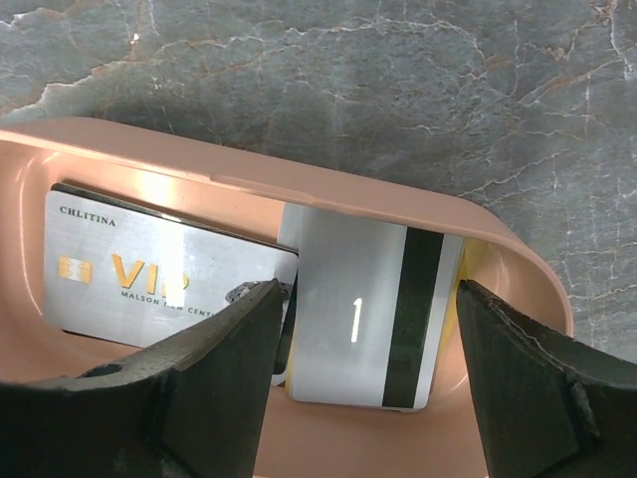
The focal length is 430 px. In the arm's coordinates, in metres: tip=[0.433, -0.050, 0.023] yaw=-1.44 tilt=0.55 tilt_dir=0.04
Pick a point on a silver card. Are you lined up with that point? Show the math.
Silver card: at (144, 271)
Going straight down, the gripper lands at: (368, 284)
Gap right in the image ≈ -0.078 m
Gap up in the image ≈ 0.005 m
Image right, in the arm's axes = (cos(yaw), sin(yaw)) = (cos(-1.44), sin(-1.44)) = (0.130, -0.991)
Image up, in the arm's axes = (-sin(yaw), cos(yaw)) = (0.991, 0.130)
Move = gap right · image right + gap up · image up = -0.078 · (0.130, -0.991) + 0.005 · (0.991, 0.130) = (-0.005, 0.078) m
Goal = tip + move = (0.433, -0.050) + (-0.005, 0.078) = (0.428, 0.028) m
Length of the move = √((-0.005)² + 0.078²) = 0.078 m
Lined up (within 0.02 m)? 0.078 ≥ 0.02, so no
